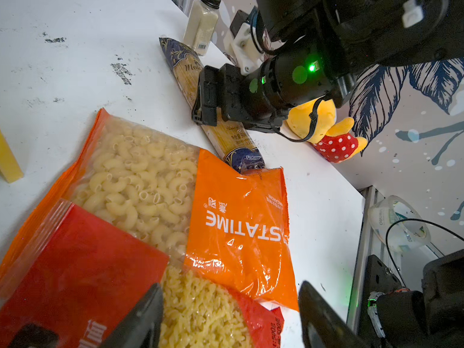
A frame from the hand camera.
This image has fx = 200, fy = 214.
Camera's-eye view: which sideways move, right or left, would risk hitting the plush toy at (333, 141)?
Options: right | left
right
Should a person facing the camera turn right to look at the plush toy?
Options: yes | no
no
